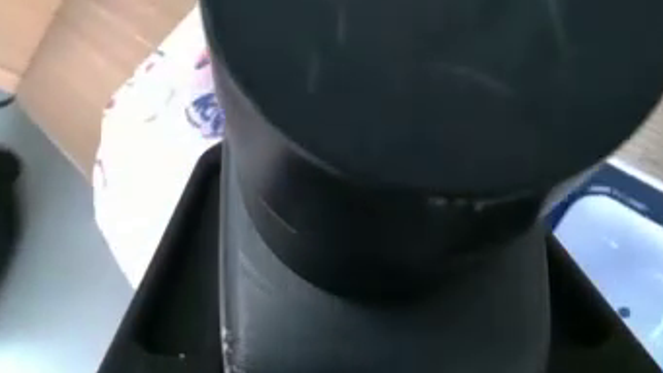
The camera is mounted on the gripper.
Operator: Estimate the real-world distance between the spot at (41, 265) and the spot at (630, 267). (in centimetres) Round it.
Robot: 144 centimetres or so.
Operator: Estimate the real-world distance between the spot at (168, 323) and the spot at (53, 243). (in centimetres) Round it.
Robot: 151 centimetres or so.
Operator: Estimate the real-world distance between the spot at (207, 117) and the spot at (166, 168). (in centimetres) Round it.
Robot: 8 centimetres or so.
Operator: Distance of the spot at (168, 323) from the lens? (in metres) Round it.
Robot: Close to 0.09 metres.
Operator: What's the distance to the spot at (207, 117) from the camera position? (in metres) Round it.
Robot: The camera is 0.47 metres from the spot at (207, 117).
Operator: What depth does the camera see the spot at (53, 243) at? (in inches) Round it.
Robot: 57 inches, roughly.
